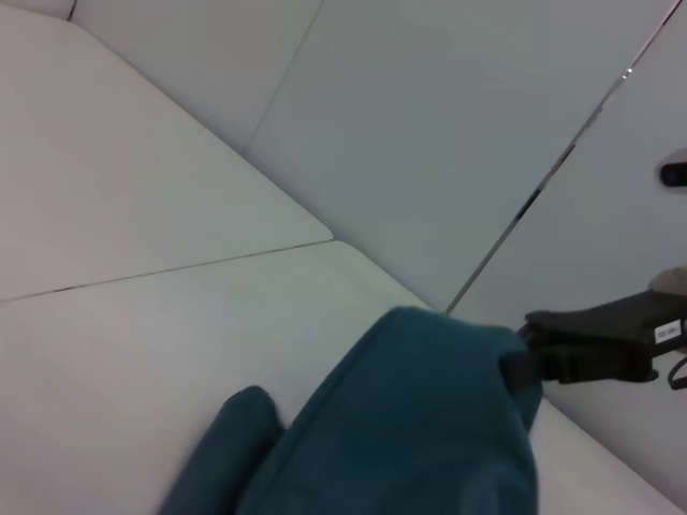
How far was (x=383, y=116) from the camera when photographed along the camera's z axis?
2.803 feet

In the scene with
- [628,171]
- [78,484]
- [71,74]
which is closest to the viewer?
[78,484]

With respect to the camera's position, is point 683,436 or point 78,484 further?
point 683,436

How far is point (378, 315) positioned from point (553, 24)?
1.260 feet

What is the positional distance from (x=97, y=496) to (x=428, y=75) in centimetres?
63.3

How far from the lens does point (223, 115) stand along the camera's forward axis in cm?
97.4

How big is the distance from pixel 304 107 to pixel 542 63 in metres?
0.320

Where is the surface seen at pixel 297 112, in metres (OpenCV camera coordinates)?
(-0.053, -0.209, 0.913)

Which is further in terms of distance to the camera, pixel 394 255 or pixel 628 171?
pixel 394 255

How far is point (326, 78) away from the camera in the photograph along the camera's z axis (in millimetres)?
885

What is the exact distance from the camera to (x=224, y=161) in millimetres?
909

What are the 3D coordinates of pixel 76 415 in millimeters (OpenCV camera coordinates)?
(-157, 94, 400)

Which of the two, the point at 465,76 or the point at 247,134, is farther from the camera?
the point at 247,134

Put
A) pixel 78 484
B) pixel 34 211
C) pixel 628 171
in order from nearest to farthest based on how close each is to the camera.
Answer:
1. pixel 78 484
2. pixel 34 211
3. pixel 628 171

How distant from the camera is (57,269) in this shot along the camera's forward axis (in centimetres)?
51.0

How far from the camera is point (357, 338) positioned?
676 mm

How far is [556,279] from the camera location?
2.564 ft

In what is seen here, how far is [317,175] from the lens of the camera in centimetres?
91.6

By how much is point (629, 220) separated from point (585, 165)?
0.256 feet

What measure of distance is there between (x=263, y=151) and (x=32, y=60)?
318mm

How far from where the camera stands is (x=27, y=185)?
23.26 inches

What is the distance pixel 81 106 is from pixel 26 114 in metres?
0.102

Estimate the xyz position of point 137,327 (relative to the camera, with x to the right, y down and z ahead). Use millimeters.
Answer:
(-151, 51, 501)
